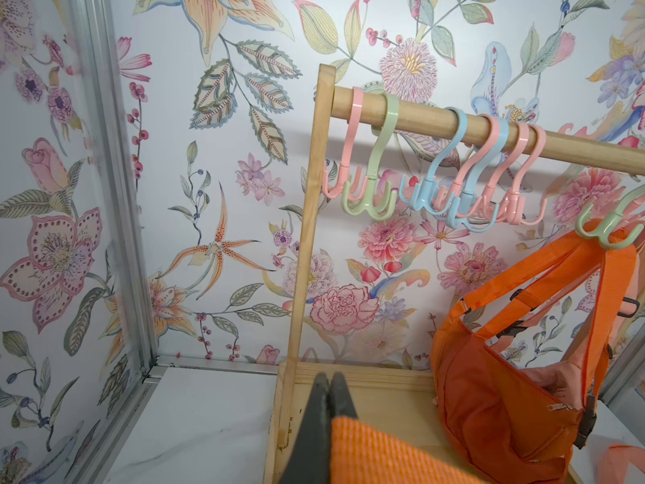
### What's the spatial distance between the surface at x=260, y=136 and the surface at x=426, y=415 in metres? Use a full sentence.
The segment joining the surface at x=260, y=136 and the surface at x=426, y=415 has a length of 0.639 m.

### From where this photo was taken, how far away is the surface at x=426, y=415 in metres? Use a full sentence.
By my estimate, the surface at x=426, y=415 is 0.597 m from the camera.

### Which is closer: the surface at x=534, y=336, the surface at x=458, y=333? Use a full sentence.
Out of the surface at x=534, y=336 and the surface at x=458, y=333, closest to the camera is the surface at x=458, y=333.

